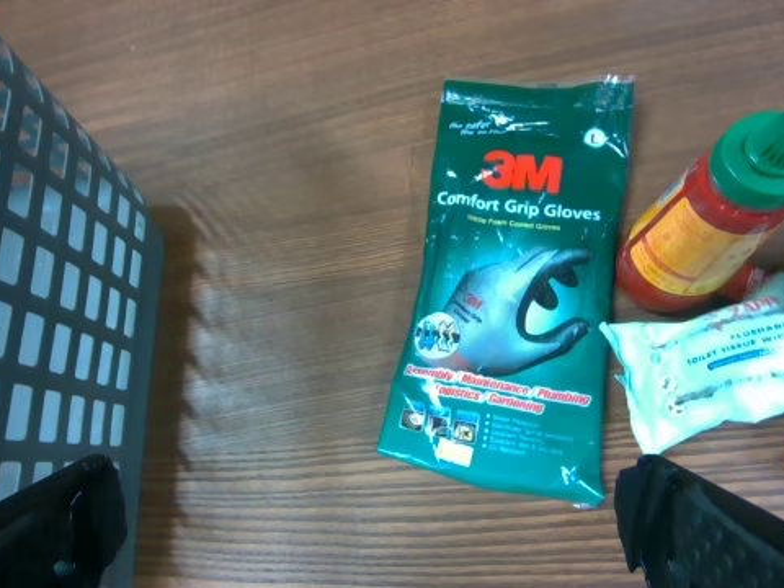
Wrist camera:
Sideways bump of the green ribbed lid with the gripper: leading edge is right or left, camera view? -> right
The bottle seen at 701,229 lands on which side, right or left, if the image is flipped side-to-side? -> left
If a crop mistakenly cut the white packet seen at 739,365 out of the photo, which half was kept, right or left? -> left
Suppose a camera move to centre the bottle seen at 701,229 is too large. Which side of centre will the bottle seen at 701,229 end up on, right or left? -> left
